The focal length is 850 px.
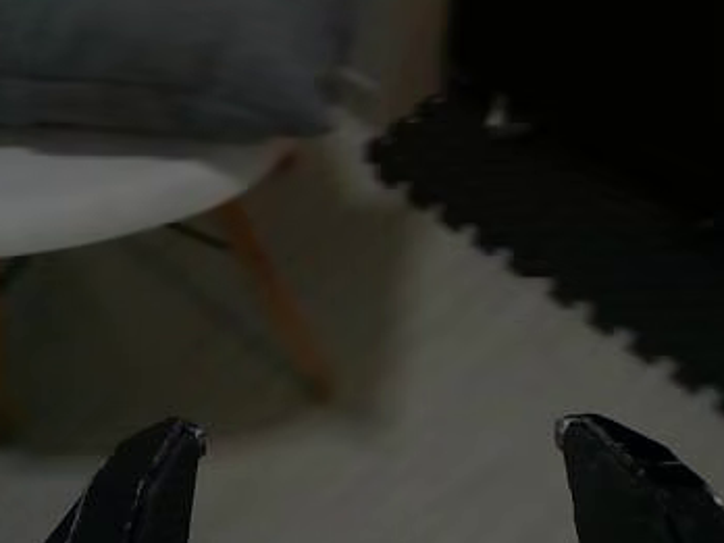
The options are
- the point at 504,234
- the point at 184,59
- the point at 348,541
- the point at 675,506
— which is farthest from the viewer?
the point at 504,234

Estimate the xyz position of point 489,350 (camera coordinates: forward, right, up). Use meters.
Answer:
(0.971, 0.144, -0.090)

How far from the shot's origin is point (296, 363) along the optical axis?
961 millimetres

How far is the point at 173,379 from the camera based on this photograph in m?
0.948

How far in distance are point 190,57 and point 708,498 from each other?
0.496 metres

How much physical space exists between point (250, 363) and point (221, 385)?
4.2 centimetres

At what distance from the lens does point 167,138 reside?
61.4 centimetres

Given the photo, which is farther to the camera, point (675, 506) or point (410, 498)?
point (410, 498)

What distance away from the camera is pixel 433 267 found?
3.403ft

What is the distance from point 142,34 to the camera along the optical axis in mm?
538

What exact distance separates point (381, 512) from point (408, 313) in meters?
0.242

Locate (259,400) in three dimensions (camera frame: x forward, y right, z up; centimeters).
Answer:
(93.6, -11.5, -14.3)

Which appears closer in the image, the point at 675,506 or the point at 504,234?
the point at 675,506

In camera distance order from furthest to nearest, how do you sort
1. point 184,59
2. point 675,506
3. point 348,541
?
1. point 348,541
2. point 184,59
3. point 675,506

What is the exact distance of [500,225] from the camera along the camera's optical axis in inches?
41.95

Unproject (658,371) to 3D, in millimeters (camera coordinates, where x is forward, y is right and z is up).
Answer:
(954, 327, -111)

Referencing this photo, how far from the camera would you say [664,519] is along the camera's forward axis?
84 millimetres

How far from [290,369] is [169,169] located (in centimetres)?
39.9

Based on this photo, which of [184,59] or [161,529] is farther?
[184,59]

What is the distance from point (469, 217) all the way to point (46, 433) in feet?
1.836

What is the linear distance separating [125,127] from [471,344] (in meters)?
0.509

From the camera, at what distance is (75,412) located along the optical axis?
92.2cm

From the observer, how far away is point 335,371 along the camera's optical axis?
95.7cm
